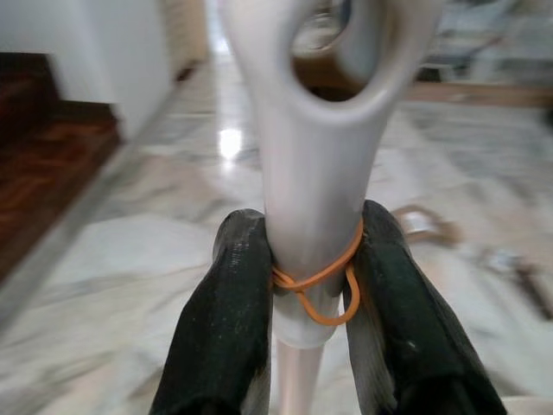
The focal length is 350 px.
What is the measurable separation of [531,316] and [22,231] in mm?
1349

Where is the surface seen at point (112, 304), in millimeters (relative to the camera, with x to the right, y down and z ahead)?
(-447, 264, 936)

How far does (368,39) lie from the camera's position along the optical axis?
0.08 metres

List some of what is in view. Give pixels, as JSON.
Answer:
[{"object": "broom handle", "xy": [316, 172]}]

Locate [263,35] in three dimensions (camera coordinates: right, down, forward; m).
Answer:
(-0.004, -0.039, 0.081)

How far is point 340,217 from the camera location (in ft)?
0.23

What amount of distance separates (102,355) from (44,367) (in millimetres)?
133

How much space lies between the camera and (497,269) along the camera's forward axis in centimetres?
102.0

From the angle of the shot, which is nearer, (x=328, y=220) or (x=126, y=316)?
(x=328, y=220)

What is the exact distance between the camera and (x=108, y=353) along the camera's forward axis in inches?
33.57

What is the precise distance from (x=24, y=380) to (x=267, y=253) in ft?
3.40

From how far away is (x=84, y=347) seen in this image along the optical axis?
33.93 inches

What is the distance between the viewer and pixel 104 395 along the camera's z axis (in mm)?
801

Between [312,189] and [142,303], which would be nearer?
[312,189]

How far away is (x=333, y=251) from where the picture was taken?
0.243 feet

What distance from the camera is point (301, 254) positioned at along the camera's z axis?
0.244ft

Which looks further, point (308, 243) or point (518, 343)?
point (518, 343)

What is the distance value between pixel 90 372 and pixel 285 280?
0.95m
